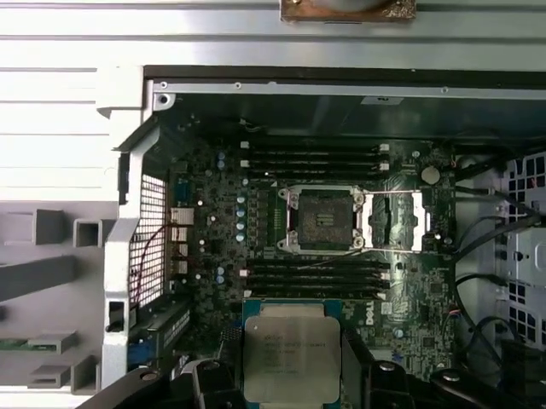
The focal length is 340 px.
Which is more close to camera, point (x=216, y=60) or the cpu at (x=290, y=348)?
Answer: the cpu at (x=290, y=348)
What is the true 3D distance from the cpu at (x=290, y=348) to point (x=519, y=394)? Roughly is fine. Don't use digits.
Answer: twenty-eight centimetres
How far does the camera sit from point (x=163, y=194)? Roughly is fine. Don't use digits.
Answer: thirty-three centimetres
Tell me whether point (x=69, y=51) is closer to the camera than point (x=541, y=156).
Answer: no
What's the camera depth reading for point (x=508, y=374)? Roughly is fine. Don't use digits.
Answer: thirty-one centimetres
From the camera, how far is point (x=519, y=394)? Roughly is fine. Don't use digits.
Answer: thirty centimetres
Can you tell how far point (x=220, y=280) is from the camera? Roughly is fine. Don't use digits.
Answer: thirty-six centimetres
